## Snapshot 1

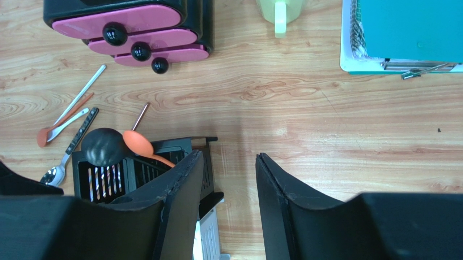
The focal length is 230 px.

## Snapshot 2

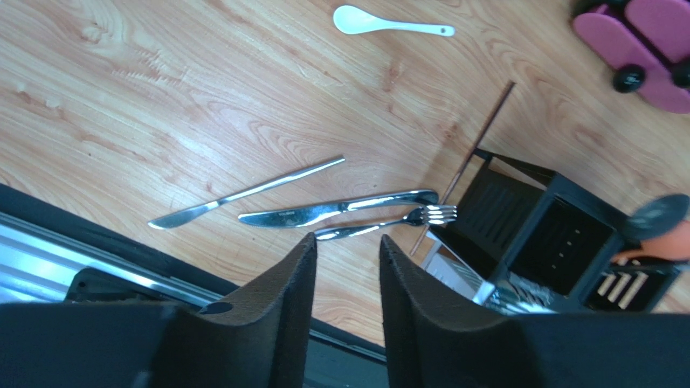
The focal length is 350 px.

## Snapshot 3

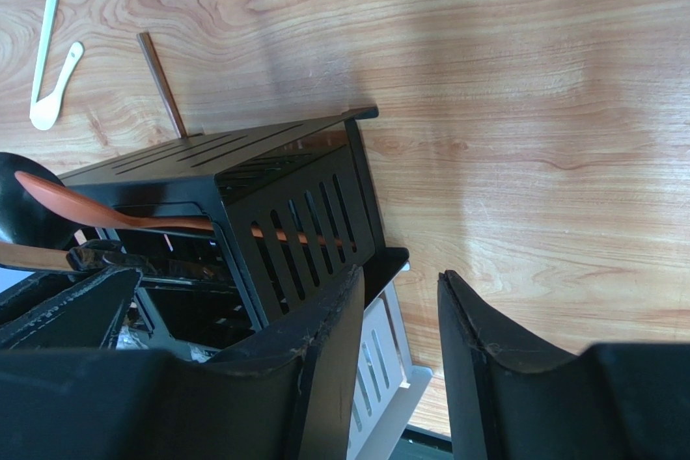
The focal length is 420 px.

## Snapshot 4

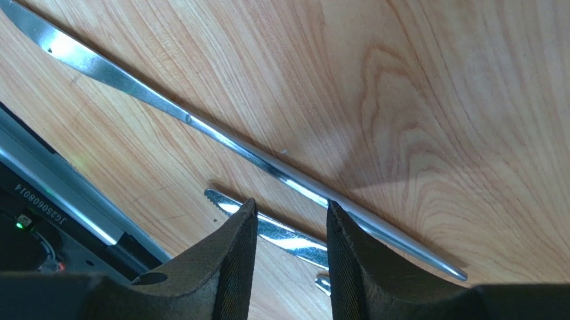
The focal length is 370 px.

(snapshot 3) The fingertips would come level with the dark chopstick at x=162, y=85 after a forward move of 21.8 cm.
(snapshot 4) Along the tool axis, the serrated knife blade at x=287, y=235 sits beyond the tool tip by 0.8 cm.
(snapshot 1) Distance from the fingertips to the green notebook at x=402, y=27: 32.6 cm.
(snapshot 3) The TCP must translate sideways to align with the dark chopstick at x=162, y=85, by 19.1 cm to the left.
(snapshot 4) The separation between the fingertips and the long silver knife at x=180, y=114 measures 5.7 cm.
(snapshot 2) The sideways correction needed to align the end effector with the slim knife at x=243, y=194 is 11.3 cm to the left.
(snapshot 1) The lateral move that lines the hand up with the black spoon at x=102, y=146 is 15.7 cm to the left.
